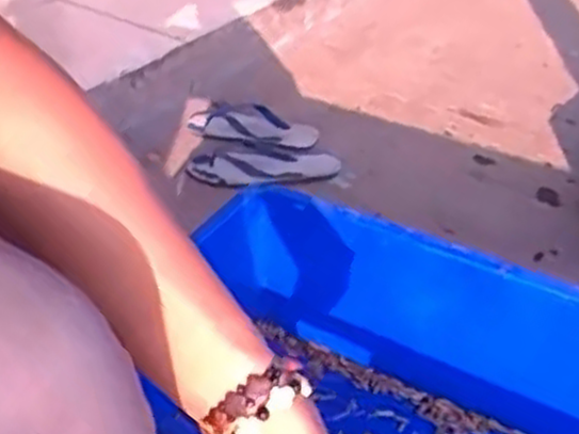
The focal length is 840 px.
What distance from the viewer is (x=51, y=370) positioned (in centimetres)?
25.7

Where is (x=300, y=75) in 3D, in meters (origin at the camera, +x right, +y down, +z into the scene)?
(0.022, -0.319, 1.901)

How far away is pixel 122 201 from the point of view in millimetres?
374

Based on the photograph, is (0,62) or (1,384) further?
(0,62)

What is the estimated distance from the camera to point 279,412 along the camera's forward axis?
0.358 m

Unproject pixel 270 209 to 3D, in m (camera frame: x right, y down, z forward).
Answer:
(-0.021, -0.008, 0.878)

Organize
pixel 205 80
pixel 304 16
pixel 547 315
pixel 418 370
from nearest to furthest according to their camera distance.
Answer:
pixel 547 315 → pixel 418 370 → pixel 205 80 → pixel 304 16

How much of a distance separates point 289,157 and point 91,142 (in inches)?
45.72

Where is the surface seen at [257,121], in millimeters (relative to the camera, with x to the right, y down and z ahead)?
(-62, -181, 1589)

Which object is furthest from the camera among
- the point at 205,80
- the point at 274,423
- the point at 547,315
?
the point at 205,80

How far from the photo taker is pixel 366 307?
0.878 meters

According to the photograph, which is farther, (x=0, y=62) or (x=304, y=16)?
(x=304, y=16)

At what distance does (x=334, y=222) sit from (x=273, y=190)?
2.83 inches

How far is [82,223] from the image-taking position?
1.196ft

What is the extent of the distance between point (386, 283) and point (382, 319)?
45mm

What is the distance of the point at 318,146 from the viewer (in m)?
1.552

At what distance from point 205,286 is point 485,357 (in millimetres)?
528

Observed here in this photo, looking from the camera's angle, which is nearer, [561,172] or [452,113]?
[561,172]

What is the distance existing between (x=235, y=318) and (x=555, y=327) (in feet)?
1.607

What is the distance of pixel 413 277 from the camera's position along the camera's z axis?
833mm

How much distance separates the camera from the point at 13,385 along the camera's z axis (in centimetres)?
24.8

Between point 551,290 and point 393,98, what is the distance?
1.155 m

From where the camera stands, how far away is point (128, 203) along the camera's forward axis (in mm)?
375
